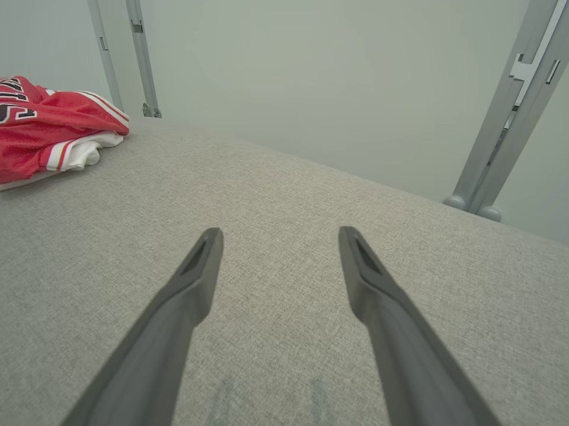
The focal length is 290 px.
**Question:** Give the depth of the spot at (356, 116) relative to the camera. Give it in inches.
**Answer:** Approx. 24.1 in.

**Question:** Give the depth of the spot at (477, 294) relative to the camera. Give it in inches.
**Answer:** Approx. 8.2 in.

**Question:** Give the depth of the spot at (120, 196) relative to the camera. Give it in inches.
**Answer:** Approx. 11.1 in.

